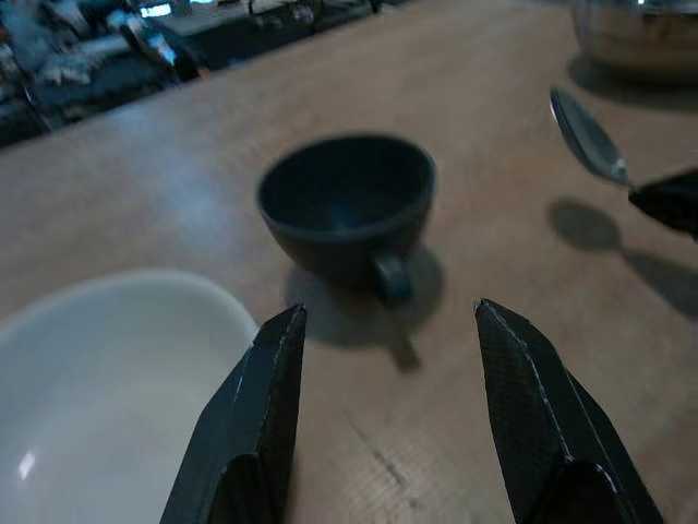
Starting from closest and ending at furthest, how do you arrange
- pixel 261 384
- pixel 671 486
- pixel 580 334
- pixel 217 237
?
pixel 261 384 → pixel 671 486 → pixel 580 334 → pixel 217 237

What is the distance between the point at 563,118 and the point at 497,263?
95 millimetres

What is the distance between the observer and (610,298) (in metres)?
0.224

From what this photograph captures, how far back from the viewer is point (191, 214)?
1.088 feet

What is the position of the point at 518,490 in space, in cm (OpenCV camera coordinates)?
(2.9, 4.0, 7.9)

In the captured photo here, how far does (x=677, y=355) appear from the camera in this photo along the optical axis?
0.198m

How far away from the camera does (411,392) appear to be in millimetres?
199

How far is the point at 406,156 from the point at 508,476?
0.189 m

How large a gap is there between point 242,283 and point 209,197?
113 millimetres

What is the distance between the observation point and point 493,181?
0.304 meters

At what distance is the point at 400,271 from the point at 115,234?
0.233 metres

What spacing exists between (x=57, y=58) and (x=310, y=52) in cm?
140.0

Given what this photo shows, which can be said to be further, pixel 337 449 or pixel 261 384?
pixel 337 449

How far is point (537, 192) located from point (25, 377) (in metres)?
0.295

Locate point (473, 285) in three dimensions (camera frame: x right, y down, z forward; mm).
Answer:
(64, 13, 241)

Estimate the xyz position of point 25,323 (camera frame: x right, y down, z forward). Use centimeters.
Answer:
(-14.9, 2.9, 20.4)

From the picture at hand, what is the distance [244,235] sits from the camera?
300mm

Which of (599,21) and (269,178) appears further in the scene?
(599,21)

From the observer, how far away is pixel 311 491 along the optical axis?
0.176 metres

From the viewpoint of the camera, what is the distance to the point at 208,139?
1.390 ft

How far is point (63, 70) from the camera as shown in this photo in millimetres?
1475

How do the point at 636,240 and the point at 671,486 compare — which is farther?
the point at 636,240

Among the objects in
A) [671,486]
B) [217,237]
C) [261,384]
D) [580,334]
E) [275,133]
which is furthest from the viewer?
[275,133]
